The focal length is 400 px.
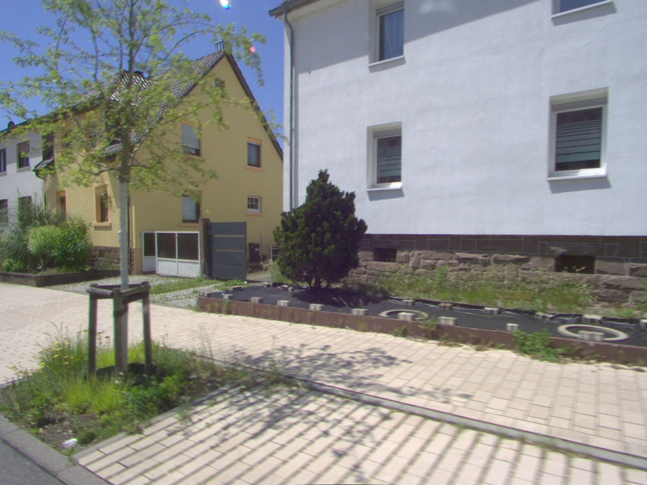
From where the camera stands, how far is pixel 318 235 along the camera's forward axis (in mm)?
7714

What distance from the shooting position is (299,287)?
27.4 ft

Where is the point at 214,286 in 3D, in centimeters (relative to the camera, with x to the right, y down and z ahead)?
(-315, 123, 1173)

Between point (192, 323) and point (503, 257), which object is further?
point (503, 257)

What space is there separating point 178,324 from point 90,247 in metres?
10.2

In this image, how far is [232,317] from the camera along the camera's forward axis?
7457mm

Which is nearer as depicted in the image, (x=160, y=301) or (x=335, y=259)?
(x=335, y=259)

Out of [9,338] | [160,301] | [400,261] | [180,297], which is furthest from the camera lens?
[180,297]

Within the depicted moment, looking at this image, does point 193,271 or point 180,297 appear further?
point 193,271

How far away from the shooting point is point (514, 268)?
7.34 m

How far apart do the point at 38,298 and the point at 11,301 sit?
1.80 feet

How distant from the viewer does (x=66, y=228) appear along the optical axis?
17.2 meters

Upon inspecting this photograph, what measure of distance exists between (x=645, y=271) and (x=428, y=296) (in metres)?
3.55

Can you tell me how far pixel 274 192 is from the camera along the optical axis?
21.5m

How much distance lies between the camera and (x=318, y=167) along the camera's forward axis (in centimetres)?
1013

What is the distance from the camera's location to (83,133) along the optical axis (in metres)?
4.21

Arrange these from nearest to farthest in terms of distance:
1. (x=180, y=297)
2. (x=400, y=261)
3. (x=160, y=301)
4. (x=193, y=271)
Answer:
(x=400, y=261) < (x=160, y=301) < (x=180, y=297) < (x=193, y=271)

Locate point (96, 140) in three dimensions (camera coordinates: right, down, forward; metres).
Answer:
(-2.01, -0.87, 3.65)

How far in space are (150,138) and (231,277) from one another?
28.5 feet

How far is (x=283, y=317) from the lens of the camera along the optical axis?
22.8 ft

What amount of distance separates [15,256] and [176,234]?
691 centimetres

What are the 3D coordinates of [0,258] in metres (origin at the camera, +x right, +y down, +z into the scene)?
(-12.52, 0.59, 16.06)

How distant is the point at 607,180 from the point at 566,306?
2176mm
